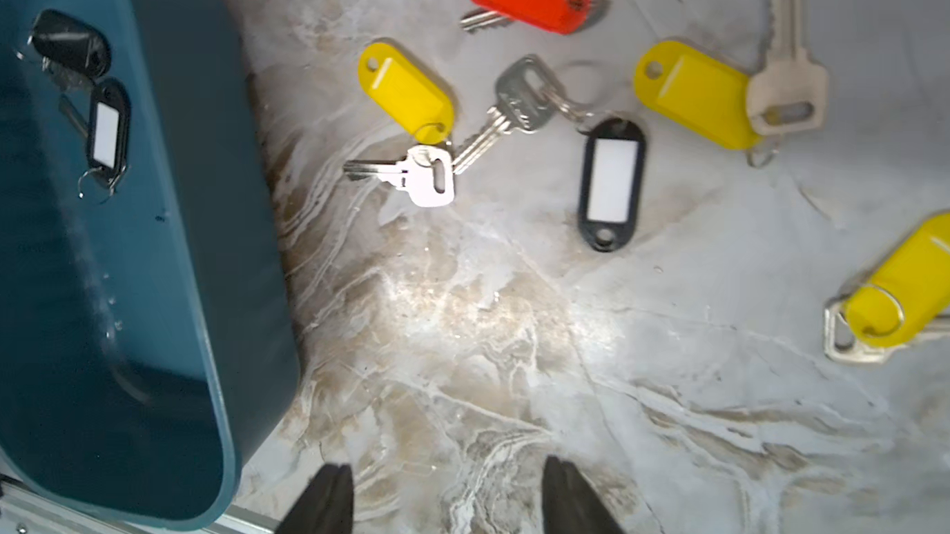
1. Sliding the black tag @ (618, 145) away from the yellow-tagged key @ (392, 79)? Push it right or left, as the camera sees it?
right
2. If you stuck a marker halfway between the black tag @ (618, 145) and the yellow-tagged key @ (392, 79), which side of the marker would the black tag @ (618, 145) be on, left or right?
right
